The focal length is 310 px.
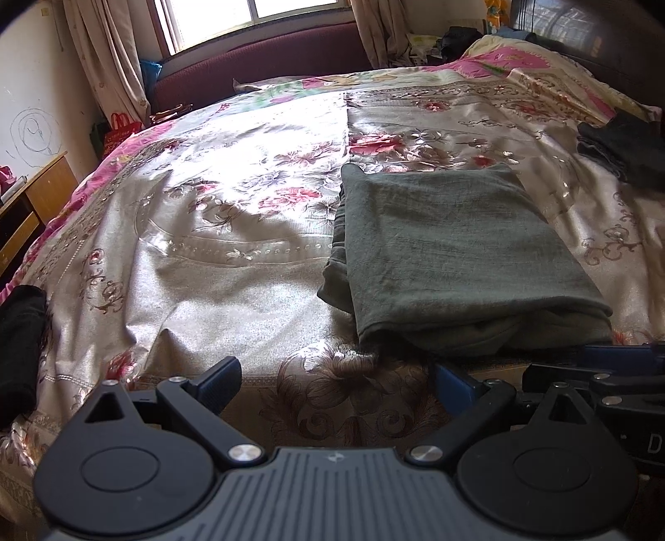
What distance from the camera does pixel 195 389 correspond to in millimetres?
99

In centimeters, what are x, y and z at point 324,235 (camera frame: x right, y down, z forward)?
(-1.1, -5.5, 30.2)

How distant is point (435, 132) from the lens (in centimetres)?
48.9

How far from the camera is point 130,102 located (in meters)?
1.569

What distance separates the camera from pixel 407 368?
0.545ft

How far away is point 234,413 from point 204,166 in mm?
492

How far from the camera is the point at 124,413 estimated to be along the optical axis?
6.7cm

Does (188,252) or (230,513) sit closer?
(230,513)

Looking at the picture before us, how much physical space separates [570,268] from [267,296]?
0.254 metres

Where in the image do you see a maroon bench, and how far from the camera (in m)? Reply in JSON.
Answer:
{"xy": [266, 67], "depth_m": 1.712}

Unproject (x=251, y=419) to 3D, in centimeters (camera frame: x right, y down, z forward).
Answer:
(-5.1, 7.7, 17.2)

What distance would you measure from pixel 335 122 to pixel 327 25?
188.5 centimetres

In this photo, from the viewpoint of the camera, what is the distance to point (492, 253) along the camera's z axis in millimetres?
207

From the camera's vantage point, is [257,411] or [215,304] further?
[215,304]

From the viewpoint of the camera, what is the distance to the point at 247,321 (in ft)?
0.782

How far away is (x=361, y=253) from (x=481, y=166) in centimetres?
30.7

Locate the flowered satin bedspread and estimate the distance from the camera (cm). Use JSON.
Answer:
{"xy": [233, 291], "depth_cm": 27.9}

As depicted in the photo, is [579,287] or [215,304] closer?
[579,287]

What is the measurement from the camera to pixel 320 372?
17.3cm
